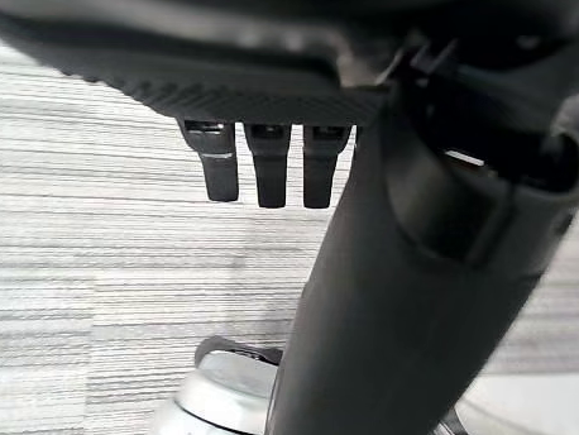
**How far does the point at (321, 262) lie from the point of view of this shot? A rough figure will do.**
~8 centimeters.

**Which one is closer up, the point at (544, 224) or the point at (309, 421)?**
The point at (544, 224).

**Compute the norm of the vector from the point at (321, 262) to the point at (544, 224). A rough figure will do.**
~4 centimeters.

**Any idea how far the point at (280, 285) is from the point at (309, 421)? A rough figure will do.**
~52 centimeters.

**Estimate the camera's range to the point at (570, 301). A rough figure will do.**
~71 centimeters.

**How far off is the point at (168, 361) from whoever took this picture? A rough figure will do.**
~56 centimeters.

